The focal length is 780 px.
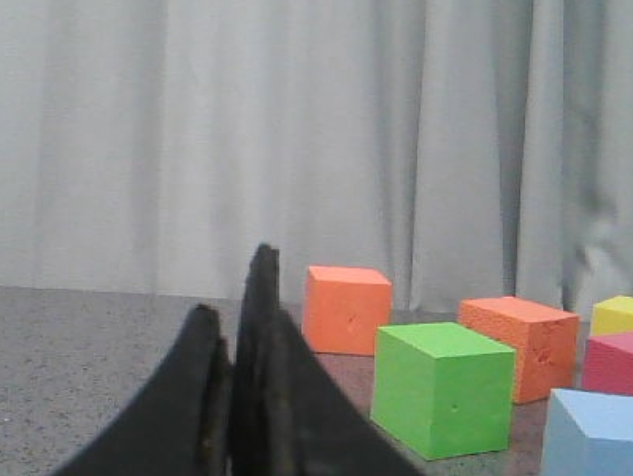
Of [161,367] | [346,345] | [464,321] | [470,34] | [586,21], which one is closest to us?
[161,367]

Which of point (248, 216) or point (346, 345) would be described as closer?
point (346, 345)

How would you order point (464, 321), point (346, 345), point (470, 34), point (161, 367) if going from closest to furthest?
point (161, 367) → point (464, 321) → point (346, 345) → point (470, 34)

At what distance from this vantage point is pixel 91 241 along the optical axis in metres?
0.76

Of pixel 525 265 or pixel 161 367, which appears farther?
pixel 525 265

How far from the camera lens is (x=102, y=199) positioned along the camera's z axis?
75.9cm

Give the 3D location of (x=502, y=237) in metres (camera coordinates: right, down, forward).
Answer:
(0.188, -0.002, 0.819)

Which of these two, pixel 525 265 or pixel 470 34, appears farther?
pixel 525 265

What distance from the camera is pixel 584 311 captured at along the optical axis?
85.1 cm

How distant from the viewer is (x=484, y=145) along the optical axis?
789 mm

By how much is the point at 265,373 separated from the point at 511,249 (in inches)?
29.76

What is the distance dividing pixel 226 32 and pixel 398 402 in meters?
0.43

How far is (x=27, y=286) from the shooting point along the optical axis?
2.497 ft

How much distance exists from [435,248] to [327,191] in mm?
123

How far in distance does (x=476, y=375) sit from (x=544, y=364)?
0.444 feet

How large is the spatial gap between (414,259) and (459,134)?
0.13 m

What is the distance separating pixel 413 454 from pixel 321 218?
353 mm

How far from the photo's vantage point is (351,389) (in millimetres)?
569

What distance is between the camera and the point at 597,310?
64.5 centimetres

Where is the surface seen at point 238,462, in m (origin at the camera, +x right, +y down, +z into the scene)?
(-0.011, 0.032, 0.112)

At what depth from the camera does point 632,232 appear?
833 millimetres

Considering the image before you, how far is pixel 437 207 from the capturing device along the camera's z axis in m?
0.79

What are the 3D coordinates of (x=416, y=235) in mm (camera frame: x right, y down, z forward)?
(100, -3, 800)
